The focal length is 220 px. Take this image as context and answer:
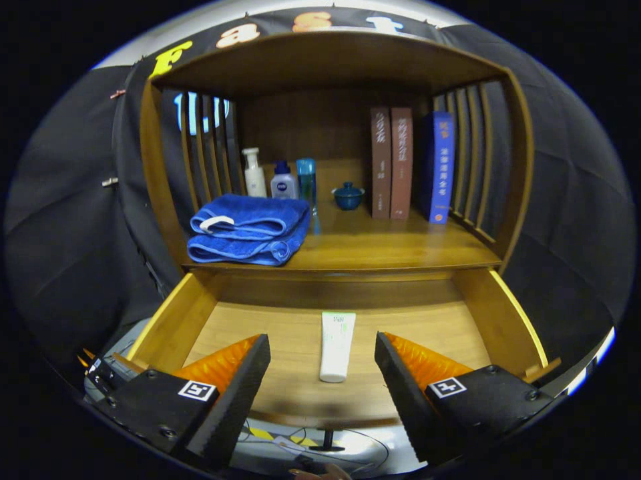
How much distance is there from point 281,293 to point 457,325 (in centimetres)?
33.3

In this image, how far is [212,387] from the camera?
60mm

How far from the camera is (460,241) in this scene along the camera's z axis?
33.0cm

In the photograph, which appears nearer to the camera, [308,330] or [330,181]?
[308,330]

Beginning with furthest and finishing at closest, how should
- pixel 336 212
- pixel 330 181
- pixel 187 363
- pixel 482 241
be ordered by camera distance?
pixel 330 181
pixel 336 212
pixel 482 241
pixel 187 363

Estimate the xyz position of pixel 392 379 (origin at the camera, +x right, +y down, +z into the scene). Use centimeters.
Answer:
(3.9, 8.7, 9.0)

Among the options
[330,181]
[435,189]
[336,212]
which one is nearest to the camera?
[435,189]

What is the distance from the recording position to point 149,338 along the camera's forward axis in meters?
0.190

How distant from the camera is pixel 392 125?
0.342 m

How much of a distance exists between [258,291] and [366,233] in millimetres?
246

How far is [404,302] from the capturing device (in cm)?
36.0

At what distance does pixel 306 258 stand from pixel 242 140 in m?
0.441

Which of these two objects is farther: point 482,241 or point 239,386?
point 482,241

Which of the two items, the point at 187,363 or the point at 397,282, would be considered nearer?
the point at 187,363

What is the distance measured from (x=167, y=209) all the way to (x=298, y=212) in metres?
0.215

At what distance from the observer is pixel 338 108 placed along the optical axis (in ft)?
1.511

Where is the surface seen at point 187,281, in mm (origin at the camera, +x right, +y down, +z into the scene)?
(-212, 72, 295)

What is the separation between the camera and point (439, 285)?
15.27 inches

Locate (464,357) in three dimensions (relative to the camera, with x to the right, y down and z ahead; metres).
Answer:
(0.216, 0.198, 0.227)

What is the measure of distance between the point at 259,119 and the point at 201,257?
44.0cm

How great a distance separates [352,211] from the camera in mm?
490

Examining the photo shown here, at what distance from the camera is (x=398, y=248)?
323 millimetres

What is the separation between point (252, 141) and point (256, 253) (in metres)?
0.410
